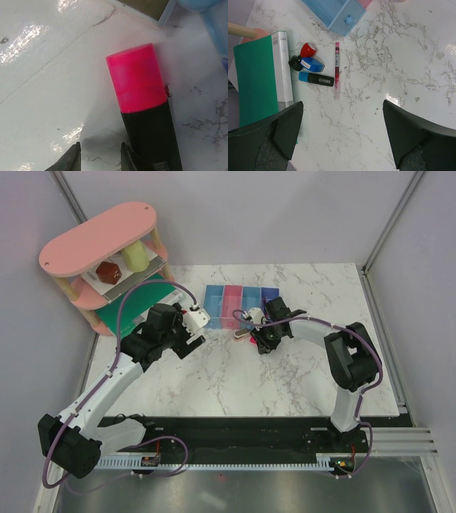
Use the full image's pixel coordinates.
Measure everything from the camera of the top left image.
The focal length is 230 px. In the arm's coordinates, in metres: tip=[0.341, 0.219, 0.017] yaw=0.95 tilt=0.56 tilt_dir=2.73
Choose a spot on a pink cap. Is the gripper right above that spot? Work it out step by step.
Pink cap: at (142, 104)
Spot straight below the gripper: (101, 147)
Gap right in the image ≈ 0.024 m
Gap up in the image ≈ 0.035 m
Image right, in the arm's axes = (cos(yaw), sin(yaw)) = (cos(0.95), sin(0.95)) = (0.582, 0.813)
Image up, in the arm's axes = (-sin(yaw), cos(yaw)) = (-0.813, 0.582)
Move = gap right × image right + gap up × image up = 0.024 × (0.582, 0.813) + 0.035 × (-0.813, 0.582) = (-0.014, 0.040) m
Target = tip + move = (0.341, 0.219) + (-0.014, 0.040) = (0.327, 0.259) m
Distance to move = √((-0.014)² + 0.040²) = 0.042 m
Lined up (within 0.02 m)? 0.042 ≥ 0.02, so no
